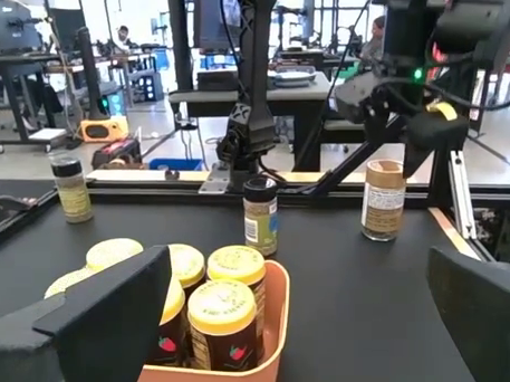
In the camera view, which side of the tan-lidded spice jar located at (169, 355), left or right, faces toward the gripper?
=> right
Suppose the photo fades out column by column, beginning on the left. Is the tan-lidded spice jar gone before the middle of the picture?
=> yes
